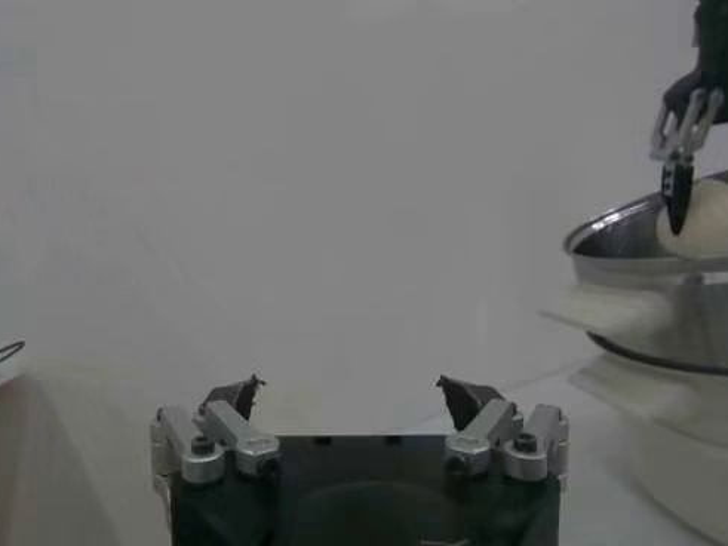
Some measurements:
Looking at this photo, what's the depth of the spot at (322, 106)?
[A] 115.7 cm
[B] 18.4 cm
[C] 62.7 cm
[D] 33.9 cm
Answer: C
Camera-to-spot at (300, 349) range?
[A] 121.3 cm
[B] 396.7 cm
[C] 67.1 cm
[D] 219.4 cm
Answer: C
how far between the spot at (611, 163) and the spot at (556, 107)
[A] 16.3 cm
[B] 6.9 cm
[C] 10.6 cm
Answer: C
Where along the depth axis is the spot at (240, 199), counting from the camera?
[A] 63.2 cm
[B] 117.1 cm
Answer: A
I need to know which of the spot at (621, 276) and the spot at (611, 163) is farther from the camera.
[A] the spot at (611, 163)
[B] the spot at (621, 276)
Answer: A
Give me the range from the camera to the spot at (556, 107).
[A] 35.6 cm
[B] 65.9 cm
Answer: B
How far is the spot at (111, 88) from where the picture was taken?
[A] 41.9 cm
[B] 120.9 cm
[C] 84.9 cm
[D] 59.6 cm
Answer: D
